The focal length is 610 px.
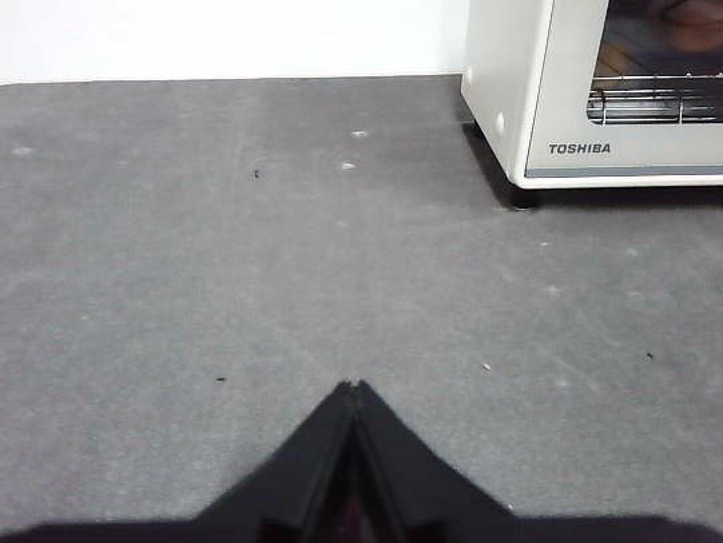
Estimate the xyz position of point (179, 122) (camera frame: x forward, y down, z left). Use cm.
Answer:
(59.1, -14.5, 17.7)

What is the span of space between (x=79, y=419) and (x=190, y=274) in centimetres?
11.9

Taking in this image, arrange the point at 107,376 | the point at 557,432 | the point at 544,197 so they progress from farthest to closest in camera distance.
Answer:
the point at 544,197 > the point at 107,376 > the point at 557,432

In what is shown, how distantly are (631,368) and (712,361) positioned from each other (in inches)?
1.71

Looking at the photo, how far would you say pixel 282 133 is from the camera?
1.877 feet

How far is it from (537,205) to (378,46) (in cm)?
35.9

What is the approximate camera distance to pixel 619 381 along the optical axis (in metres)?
0.30

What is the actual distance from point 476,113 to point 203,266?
0.906ft

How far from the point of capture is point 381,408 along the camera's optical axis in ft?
0.37

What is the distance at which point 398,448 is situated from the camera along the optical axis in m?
0.10

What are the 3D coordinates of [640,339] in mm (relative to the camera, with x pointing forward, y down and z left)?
(324, 36, -148)

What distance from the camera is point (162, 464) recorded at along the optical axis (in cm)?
25.3

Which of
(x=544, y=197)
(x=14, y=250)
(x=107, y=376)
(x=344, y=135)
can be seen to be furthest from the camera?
(x=344, y=135)

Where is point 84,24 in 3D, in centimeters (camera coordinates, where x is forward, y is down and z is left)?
(67.4, -27.3, 30.6)

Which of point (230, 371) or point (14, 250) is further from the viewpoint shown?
point (14, 250)

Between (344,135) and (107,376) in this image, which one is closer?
(107,376)

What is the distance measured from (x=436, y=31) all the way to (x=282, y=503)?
0.71 meters

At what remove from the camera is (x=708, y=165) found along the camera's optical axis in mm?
415

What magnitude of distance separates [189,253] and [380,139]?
23.7 cm

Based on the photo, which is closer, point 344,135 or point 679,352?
point 679,352

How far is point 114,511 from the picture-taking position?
234 mm

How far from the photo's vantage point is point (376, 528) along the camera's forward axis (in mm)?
95

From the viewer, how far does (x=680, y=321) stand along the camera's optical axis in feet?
1.10
